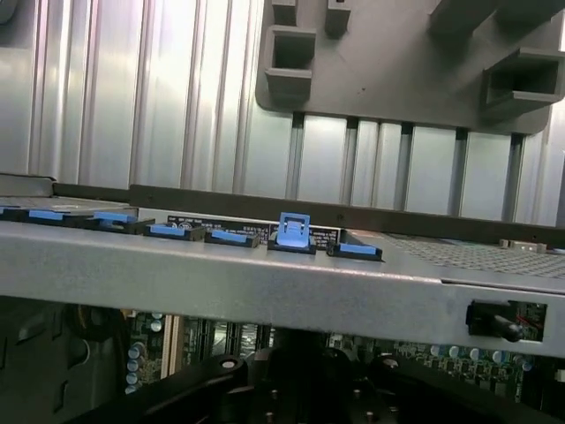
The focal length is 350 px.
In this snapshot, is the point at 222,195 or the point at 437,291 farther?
the point at 222,195

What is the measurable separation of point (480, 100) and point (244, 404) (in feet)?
0.820

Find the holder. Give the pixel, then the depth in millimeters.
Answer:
(397, 62), 244 millimeters

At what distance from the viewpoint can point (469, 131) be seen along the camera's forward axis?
0.250 metres

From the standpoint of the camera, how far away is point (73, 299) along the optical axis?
9.0 centimetres

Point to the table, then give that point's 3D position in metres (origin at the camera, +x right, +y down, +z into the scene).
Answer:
[133,88], at (-0.110, -0.095, 0.256)

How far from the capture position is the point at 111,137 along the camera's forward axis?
25.8 centimetres

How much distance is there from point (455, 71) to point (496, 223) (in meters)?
0.110

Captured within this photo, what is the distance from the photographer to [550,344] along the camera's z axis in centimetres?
8.7

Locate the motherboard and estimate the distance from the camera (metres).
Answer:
(146,339), 0.243 metres

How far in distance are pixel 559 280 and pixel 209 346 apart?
0.672 feet

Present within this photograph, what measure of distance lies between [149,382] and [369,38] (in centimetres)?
28.9

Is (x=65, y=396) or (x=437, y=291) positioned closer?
(x=437, y=291)

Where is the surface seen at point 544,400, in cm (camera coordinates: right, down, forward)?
(17.8, 12.5, 23.3)

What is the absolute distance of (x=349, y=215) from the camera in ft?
0.784

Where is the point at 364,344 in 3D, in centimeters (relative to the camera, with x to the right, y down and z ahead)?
(5.6, 8.7, 23.5)

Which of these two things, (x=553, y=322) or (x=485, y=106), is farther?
(x=485, y=106)

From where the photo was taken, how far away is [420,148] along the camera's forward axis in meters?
0.252

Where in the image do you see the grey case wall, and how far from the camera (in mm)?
(222, 275), 89 mm

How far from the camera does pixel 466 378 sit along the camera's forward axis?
234mm

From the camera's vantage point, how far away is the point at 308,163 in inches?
10.02

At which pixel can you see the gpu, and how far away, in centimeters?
(291, 384), 9.1 centimeters
